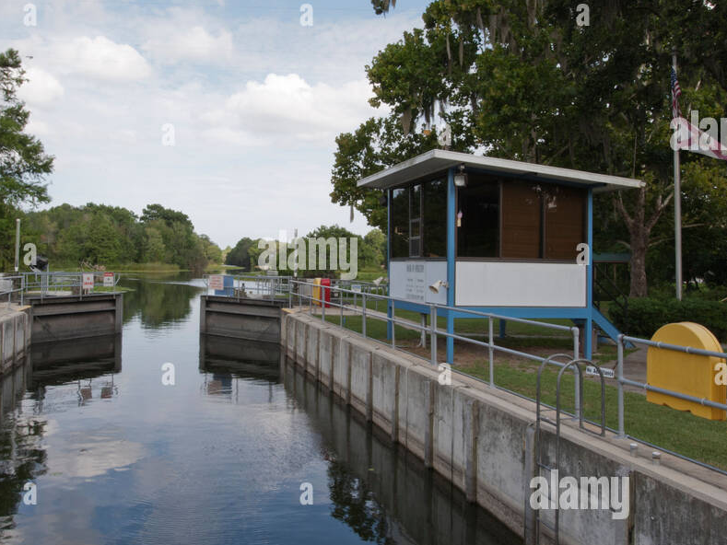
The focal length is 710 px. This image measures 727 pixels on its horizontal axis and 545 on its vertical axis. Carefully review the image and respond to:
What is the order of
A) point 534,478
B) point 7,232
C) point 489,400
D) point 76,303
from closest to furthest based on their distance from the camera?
1. point 534,478
2. point 489,400
3. point 76,303
4. point 7,232

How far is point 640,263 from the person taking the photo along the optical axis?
91.5ft

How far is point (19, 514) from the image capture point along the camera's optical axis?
9.47 m

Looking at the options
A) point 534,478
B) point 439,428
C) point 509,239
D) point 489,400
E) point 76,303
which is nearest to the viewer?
point 534,478

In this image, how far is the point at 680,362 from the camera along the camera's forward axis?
6.74 meters

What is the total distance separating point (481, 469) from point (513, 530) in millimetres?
1171

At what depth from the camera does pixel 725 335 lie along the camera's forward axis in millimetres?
18167

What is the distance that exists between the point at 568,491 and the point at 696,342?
1932 mm

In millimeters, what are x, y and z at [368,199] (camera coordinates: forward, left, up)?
(30559, -150, 3100)

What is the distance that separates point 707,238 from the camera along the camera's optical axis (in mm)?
41138

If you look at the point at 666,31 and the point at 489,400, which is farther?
the point at 666,31

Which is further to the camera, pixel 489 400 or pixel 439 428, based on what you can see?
pixel 439 428

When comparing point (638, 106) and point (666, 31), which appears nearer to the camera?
point (666, 31)

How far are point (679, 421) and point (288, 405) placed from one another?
11106 mm

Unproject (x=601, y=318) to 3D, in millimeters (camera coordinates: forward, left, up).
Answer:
(16190, -5232, -1029)

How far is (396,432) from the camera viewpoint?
44.6ft

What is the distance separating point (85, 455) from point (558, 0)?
50.6 feet

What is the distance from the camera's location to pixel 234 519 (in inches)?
378

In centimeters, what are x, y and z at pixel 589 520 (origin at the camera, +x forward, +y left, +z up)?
(702, -218, -242)

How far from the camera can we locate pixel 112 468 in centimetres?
1177

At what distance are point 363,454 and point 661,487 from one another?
27.4 ft

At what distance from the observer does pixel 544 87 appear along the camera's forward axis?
76.0 ft

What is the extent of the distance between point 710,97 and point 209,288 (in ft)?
72.4
